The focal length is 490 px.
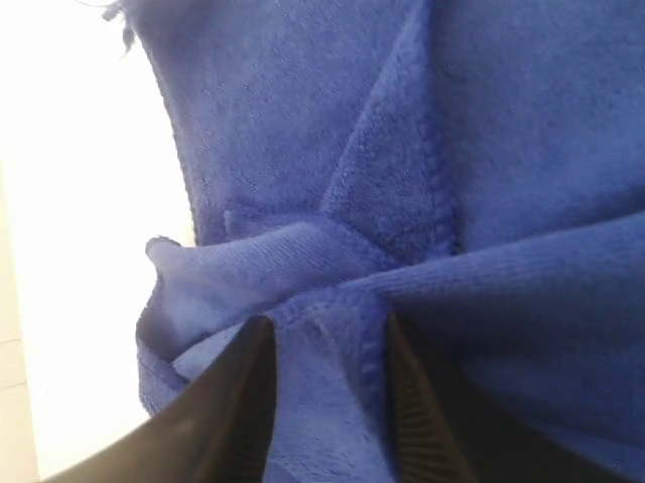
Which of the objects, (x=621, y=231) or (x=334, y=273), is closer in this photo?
(x=621, y=231)

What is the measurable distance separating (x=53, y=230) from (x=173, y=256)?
168 millimetres

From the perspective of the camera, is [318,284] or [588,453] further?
[318,284]

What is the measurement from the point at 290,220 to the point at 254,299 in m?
0.028

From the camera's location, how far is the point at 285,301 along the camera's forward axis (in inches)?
5.79

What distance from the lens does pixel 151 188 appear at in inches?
9.17

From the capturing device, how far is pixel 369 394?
11.1 cm

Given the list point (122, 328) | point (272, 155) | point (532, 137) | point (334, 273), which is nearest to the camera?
point (532, 137)

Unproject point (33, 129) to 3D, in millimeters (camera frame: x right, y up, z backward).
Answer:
(-184, 58, -321)

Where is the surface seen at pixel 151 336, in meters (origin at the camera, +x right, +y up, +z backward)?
(-0.068, -0.048, -0.202)

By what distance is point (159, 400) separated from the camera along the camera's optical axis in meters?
0.189

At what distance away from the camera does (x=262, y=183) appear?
0.569 feet

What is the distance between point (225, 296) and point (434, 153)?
90 mm

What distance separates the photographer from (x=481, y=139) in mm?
119

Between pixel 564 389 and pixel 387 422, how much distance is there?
0.124 feet

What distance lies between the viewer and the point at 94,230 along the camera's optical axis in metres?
0.276

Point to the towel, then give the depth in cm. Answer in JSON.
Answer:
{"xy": [484, 151], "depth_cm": 11.8}

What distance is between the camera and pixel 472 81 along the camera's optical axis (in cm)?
11.8
